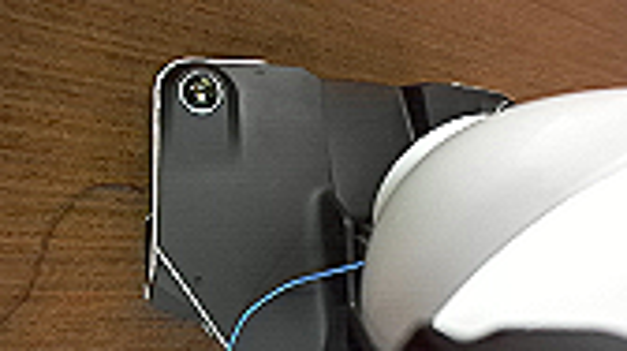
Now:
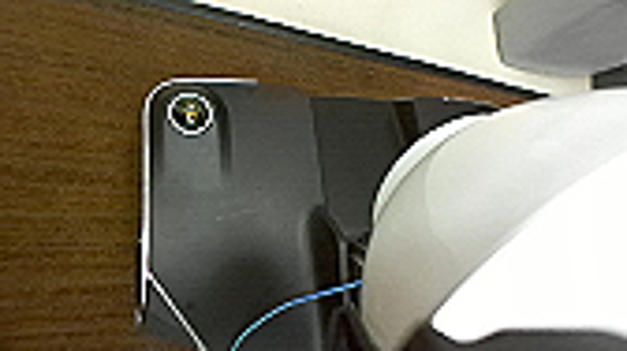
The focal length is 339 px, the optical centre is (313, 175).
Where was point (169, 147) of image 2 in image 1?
[180, 126]
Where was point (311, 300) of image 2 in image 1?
[318, 278]
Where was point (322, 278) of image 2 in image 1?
[329, 256]
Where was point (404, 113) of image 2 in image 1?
[413, 100]
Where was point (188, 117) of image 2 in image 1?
[198, 95]
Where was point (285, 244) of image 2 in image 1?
[291, 225]
